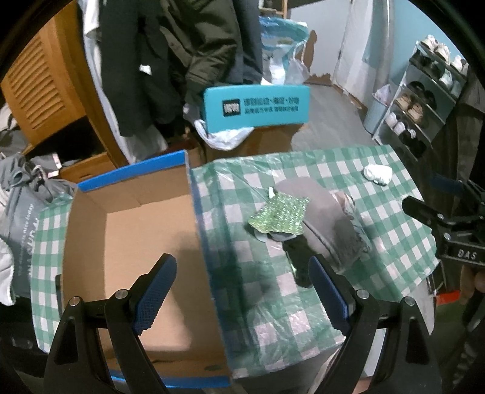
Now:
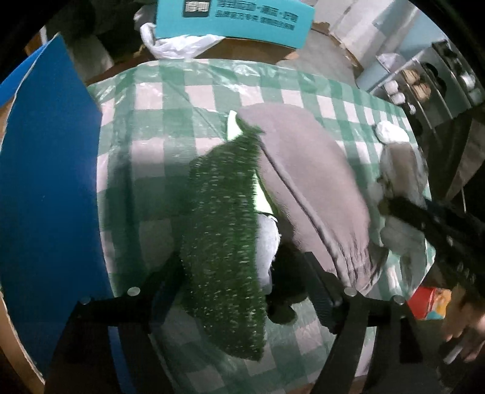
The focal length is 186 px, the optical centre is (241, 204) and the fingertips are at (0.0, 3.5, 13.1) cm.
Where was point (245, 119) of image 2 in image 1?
[277, 190]
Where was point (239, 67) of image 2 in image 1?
[270, 158]
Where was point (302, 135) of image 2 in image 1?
[310, 194]
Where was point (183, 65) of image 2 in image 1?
[239, 162]
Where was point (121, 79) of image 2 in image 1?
[205, 170]
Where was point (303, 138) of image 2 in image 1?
[310, 195]
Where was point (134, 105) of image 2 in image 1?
[220, 187]
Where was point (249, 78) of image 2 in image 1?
[276, 165]
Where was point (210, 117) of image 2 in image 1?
[259, 191]
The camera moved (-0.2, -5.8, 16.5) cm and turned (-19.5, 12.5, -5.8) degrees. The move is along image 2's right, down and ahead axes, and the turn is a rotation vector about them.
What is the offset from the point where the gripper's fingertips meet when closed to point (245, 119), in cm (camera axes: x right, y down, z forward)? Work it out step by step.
In image 1: (277, 190)
Lens distortion: small
With the camera's turn undone = (277, 190) rotated by (19.5, -12.5, 5.8) degrees = (242, 125)
Shift in y = 125 − 119 = 6 px, too small to triangulate
Depth by eye ≈ 16.3 cm
Right of the camera ≈ 0.4 cm
Down from the camera ≈ -8.0 cm
Offset = (right, down, depth) − fingertips = (0.4, -8.0, 16.3) − (0.0, 3.5, 13.1) = (0.4, -11.5, 3.2) cm
Is that point where the fingertips would close? no
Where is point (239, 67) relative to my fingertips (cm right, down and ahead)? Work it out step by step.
In image 1: (270, 158)
Lens distortion: too large to triangulate
Depth by eye ≈ 17.7 cm
Right of the camera ≈ -0.2 cm
Down from the camera ≈ -16.3 cm
Offset = (right, down, depth) − fingertips = (-0.2, -16.3, 17.7) − (0.0, 3.5, 13.1) = (-0.2, -19.8, 4.6) cm
Is that point where the fingertips would close? no
